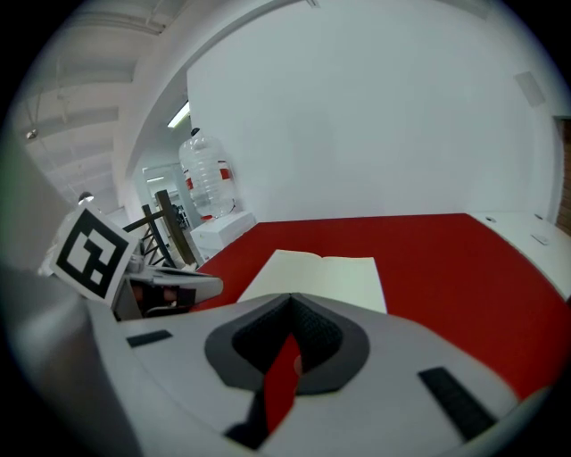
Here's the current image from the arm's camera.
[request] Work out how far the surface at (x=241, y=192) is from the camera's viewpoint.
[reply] 31.5 in
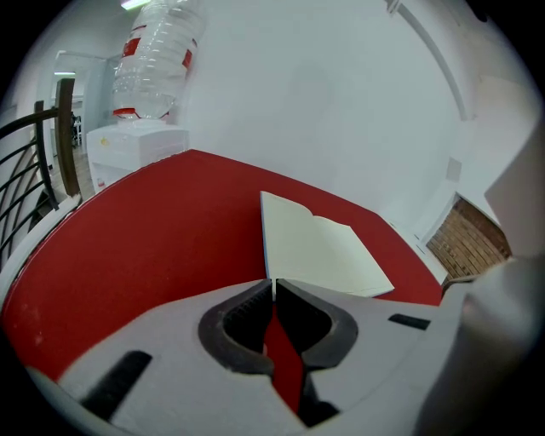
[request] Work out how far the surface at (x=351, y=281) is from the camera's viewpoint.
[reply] 6.5 in
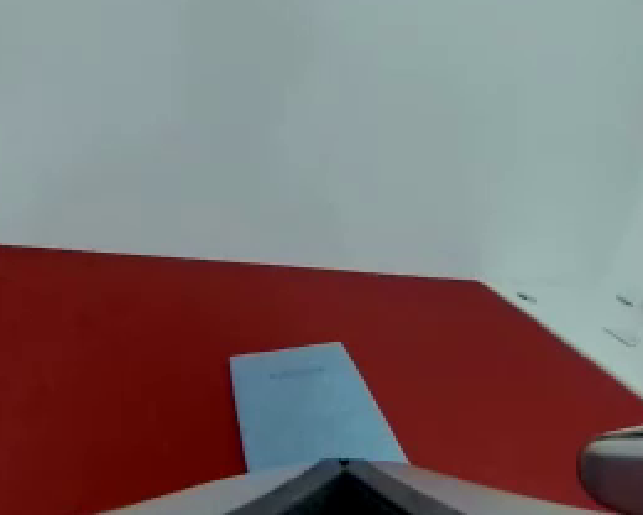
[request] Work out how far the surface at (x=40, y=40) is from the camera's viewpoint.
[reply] 19.7 in
